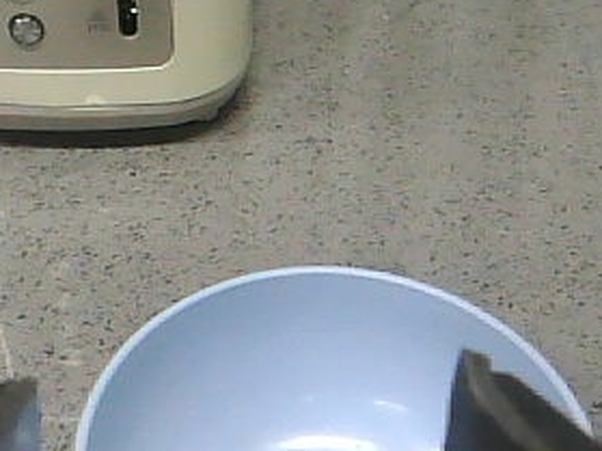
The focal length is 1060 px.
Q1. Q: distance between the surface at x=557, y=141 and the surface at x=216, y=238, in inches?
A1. 6.4 in

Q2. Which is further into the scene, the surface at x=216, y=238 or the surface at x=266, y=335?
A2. The surface at x=216, y=238

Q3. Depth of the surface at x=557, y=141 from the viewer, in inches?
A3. 18.7 in

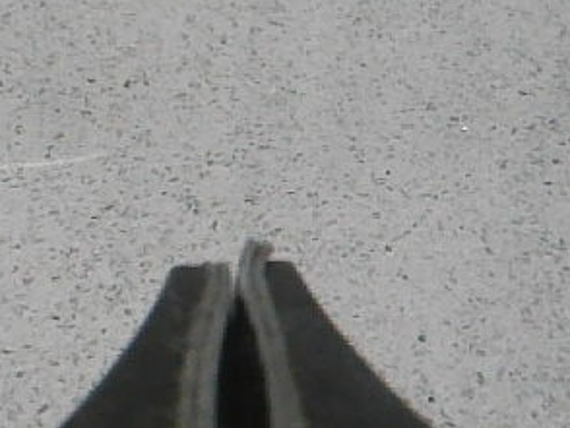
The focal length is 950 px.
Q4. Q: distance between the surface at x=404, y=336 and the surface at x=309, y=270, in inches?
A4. 1.4 in

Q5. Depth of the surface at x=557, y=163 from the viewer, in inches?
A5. 13.5 in

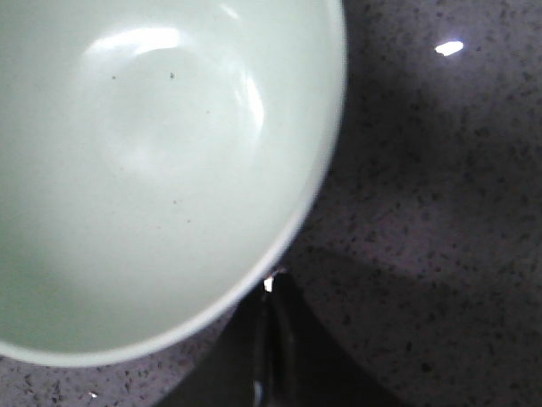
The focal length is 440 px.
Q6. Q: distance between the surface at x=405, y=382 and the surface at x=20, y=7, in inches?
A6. 6.6 in

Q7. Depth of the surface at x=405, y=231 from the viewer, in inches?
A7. 5.5 in

